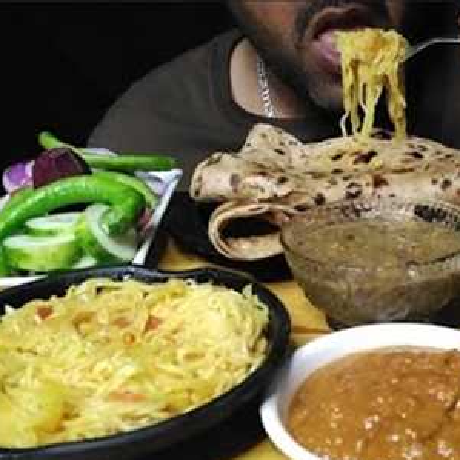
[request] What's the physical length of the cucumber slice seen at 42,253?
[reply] 49 millimetres
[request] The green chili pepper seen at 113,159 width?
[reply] 10 millimetres
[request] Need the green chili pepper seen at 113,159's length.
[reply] 99 millimetres
